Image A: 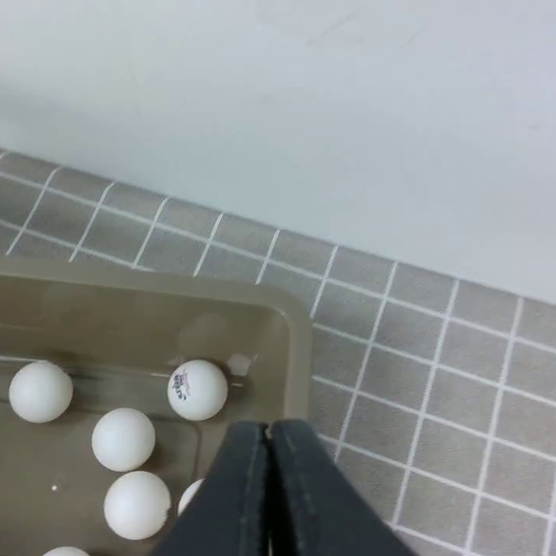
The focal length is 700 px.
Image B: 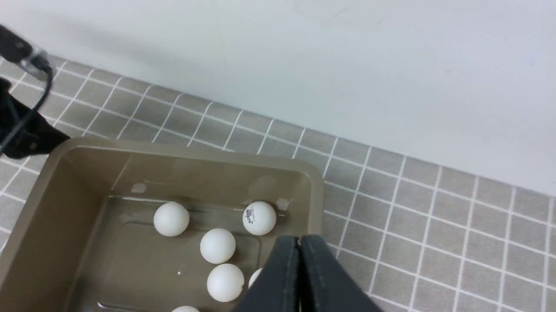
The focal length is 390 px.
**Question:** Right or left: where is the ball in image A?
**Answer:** left

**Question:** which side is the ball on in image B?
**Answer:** left

